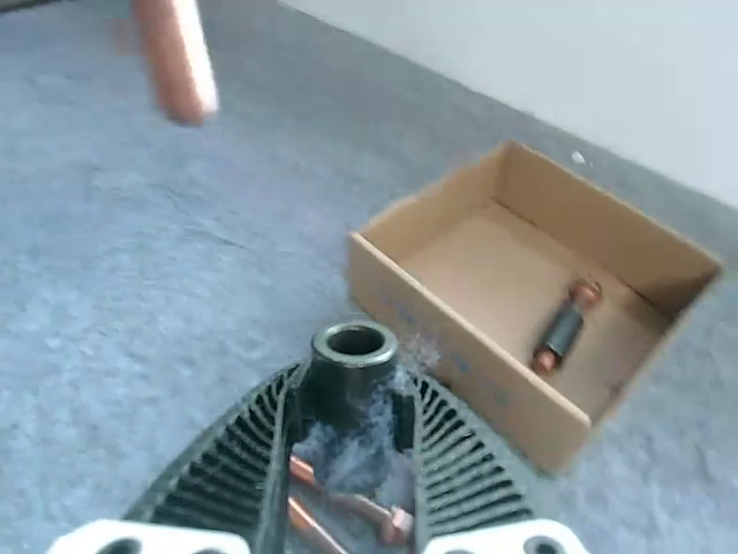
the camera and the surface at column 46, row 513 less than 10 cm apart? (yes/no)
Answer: No.
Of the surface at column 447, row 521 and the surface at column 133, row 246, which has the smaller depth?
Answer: The surface at column 447, row 521.
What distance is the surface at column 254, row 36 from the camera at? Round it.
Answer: 55 cm.
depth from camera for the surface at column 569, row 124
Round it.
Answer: 47 cm.
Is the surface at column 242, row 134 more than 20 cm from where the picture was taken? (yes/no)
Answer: Yes.
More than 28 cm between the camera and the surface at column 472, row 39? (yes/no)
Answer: Yes.
